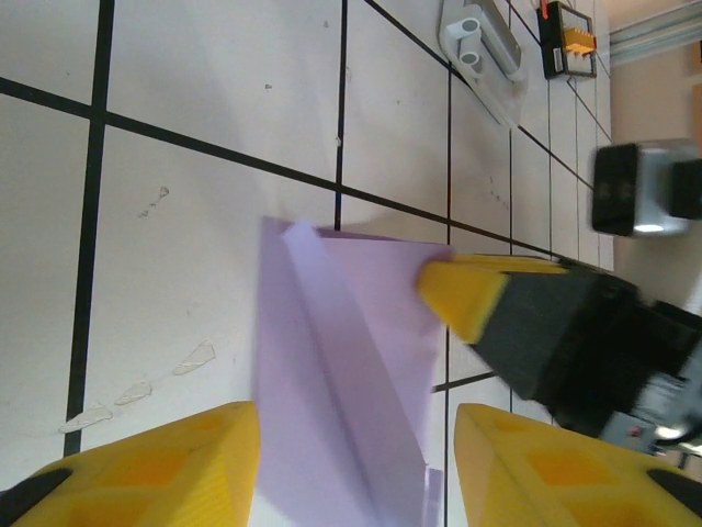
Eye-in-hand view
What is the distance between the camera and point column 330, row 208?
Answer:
19.2 cm
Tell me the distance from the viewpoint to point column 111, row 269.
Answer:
12.3 cm
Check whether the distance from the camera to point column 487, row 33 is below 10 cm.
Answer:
No
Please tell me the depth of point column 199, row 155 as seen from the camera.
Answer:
14.5 cm
